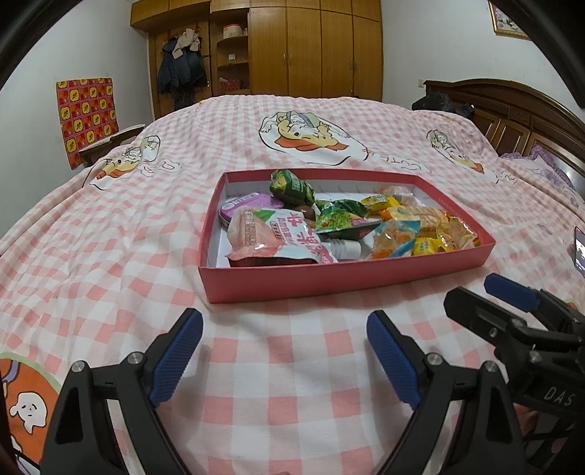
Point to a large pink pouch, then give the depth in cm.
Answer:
(277, 237), 15.2 cm

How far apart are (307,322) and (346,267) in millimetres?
42

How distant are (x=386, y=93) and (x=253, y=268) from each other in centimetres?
298.8

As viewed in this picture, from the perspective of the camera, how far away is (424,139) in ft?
2.070

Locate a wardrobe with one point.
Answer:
[314, 45]

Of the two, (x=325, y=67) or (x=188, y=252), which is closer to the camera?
(x=188, y=252)

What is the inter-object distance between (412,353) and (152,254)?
198 millimetres

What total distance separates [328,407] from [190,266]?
0.447ft

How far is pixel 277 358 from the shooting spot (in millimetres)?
116

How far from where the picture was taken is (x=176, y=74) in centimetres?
197.4

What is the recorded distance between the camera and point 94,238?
0.203 m

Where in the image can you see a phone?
(580, 250)

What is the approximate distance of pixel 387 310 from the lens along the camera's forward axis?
0.145m

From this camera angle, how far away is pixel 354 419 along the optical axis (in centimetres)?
8.6

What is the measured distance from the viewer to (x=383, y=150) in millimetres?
513

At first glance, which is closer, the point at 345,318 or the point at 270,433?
the point at 270,433

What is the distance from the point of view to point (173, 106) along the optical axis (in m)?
2.450

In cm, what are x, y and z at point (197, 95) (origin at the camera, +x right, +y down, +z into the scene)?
(-123.8, -193.1, 240.2)

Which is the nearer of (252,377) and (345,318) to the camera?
(252,377)

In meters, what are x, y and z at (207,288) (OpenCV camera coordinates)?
(-0.053, 0.031, 0.131)

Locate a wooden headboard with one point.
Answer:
(514, 104)

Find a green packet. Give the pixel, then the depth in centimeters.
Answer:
(290, 187), 22.0 centimeters

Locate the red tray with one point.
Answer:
[329, 283]
